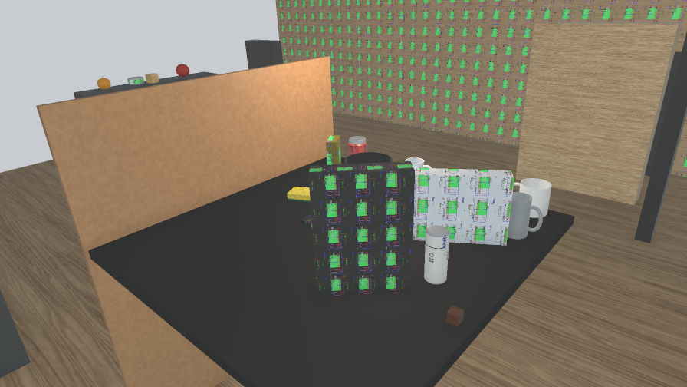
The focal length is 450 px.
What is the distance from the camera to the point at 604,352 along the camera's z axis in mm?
1840

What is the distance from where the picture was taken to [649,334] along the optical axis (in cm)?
192.7

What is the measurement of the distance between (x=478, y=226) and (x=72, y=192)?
42.94 inches

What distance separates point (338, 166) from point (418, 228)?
0.385 m

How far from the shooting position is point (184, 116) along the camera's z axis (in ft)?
4.560

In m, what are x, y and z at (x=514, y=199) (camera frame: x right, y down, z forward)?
(0.479, 0.016, 1.251)

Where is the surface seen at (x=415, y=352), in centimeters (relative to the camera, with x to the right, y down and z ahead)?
(13.9, 30.4, 85.6)

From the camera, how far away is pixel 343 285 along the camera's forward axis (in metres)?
1.019

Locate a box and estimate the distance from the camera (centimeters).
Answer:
(363, 227), 96.1 centimeters

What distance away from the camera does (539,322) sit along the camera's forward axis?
6.629 ft

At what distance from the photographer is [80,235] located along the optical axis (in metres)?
1.242

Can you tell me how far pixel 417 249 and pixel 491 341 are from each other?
3.202 feet

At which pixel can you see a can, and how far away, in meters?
(436, 254), 1.016 meters

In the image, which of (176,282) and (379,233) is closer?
(379,233)

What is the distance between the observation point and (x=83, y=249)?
1260mm

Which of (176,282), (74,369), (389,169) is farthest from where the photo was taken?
(74,369)

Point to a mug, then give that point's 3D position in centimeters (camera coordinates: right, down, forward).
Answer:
(521, 216), at (47.9, 6.1, 120.2)

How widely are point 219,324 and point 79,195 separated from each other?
1.937ft

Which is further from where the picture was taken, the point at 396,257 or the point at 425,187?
the point at 425,187

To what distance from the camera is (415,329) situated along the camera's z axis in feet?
3.009
